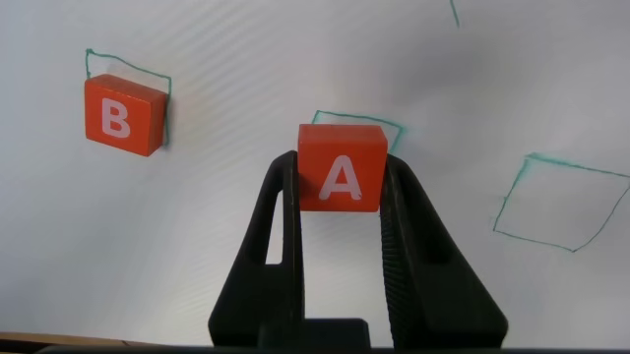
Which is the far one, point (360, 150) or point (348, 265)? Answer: Point (348, 265).
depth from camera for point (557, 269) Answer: 0.190 m.
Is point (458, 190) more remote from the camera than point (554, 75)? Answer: Yes.
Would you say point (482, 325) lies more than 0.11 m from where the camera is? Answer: No.
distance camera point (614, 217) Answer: 0.171 m.
